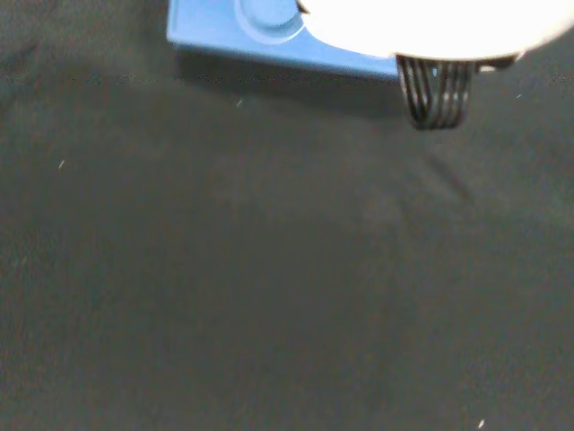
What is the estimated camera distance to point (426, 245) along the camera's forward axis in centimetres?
31.4

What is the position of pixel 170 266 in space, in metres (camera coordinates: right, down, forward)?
(-0.065, 0.027, 0.299)

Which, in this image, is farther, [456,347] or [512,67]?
[512,67]

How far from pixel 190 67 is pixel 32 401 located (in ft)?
0.669

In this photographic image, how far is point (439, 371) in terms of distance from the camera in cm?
29.3

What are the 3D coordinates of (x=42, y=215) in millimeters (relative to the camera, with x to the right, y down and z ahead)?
(-135, -1, 302)

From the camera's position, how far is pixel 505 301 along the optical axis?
1.007 feet

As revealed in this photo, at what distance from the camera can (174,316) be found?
0.291 meters

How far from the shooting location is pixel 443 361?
295mm

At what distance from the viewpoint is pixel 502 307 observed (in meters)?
0.306

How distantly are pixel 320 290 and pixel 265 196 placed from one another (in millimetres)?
63

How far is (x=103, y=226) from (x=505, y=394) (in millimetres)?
234

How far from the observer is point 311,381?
0.938ft

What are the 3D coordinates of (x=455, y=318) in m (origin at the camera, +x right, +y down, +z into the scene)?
(0.091, 0.056, 0.302)

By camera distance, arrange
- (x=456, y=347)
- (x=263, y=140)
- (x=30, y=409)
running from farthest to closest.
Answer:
(x=263, y=140)
(x=456, y=347)
(x=30, y=409)

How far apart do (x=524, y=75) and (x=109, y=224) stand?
0.886 ft

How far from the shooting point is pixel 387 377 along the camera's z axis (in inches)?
11.40

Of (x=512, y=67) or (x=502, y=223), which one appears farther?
(x=512, y=67)

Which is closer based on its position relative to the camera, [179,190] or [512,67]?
[179,190]

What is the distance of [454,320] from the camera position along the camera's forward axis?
302 millimetres

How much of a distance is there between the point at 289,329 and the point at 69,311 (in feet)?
0.377

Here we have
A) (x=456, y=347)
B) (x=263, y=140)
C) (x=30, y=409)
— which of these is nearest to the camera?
(x=30, y=409)

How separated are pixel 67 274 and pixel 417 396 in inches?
7.68
